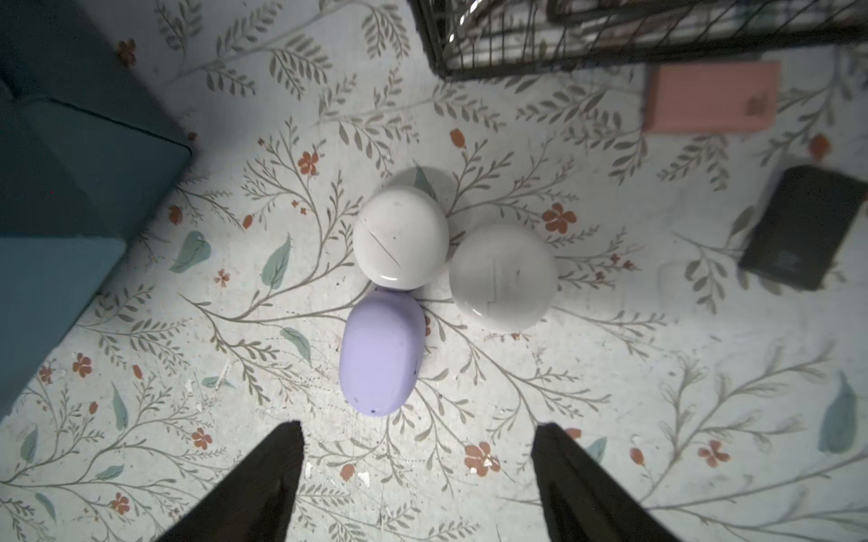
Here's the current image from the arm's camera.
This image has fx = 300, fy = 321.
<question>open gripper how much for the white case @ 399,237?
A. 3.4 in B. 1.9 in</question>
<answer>B</answer>
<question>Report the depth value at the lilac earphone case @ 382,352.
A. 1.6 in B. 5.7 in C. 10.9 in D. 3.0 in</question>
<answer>B</answer>
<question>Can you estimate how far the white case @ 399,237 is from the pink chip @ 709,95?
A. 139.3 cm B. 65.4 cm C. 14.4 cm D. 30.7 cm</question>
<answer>C</answer>
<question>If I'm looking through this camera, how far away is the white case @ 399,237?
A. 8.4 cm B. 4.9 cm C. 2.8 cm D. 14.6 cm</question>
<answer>D</answer>
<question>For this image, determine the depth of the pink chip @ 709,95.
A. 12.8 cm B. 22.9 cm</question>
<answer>A</answer>
